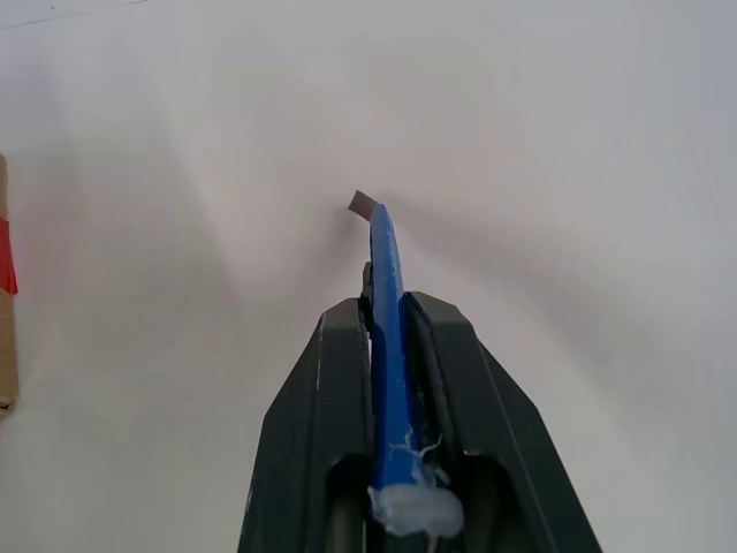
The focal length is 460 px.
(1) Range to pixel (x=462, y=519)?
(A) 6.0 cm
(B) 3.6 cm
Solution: A
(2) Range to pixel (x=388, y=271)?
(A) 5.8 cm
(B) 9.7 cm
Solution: B
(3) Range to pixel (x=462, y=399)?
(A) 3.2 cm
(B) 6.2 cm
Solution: B
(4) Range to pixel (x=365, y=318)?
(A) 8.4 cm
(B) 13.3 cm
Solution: A
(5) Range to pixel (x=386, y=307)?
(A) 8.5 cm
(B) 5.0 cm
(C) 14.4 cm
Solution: A
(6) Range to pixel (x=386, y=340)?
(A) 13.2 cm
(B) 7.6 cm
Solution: B
